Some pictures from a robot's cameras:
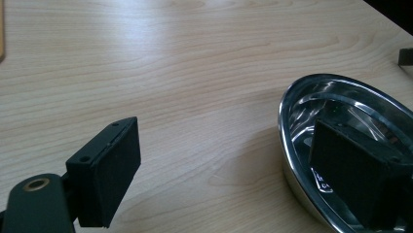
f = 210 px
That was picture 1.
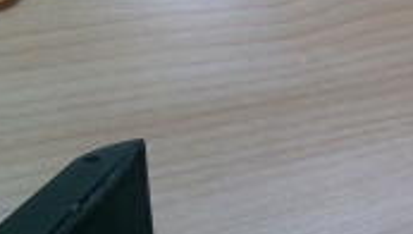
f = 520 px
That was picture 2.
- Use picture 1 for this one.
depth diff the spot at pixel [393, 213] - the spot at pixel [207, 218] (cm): -7
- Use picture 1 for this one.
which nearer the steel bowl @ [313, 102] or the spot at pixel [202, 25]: steel bowl @ [313, 102]
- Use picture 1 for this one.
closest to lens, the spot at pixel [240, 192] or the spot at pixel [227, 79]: spot at pixel [240, 192]
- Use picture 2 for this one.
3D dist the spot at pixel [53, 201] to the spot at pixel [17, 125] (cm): 10
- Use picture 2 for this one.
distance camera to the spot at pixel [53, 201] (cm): 8
